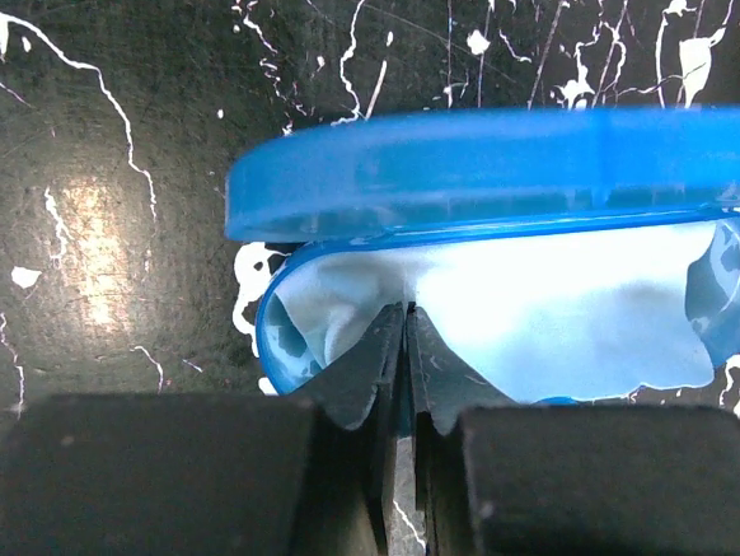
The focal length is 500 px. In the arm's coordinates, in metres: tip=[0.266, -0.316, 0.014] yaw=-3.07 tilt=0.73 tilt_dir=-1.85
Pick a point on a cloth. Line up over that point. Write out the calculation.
Cloth: pixel (566, 314)
Going straight down, the gripper lands at: (402, 319)
Gap right in the image: about 0.053 m
Gap up in the image: about -0.001 m
Image right, in the arm's axes = (cos(yaw), sin(yaw)) = (cos(-3.07), sin(-3.07)) = (-0.997, -0.072)
Image up, in the arm's axes = (-sin(yaw), cos(yaw)) = (0.072, -0.997)
Move = gap right * image right + gap up * image up = 0.053 * (-0.997, -0.072) + (-0.001) * (0.072, -0.997) = (-0.053, -0.003) m
Goal = tip + move = (0.266, -0.316) + (-0.053, -0.003) = (0.213, -0.319) m
Distance to move = sqrt((-0.053)^2 + (-0.003)^2) = 0.053 m
Lined up before moving (within 0.02 m)? 0.053 >= 0.02, so no
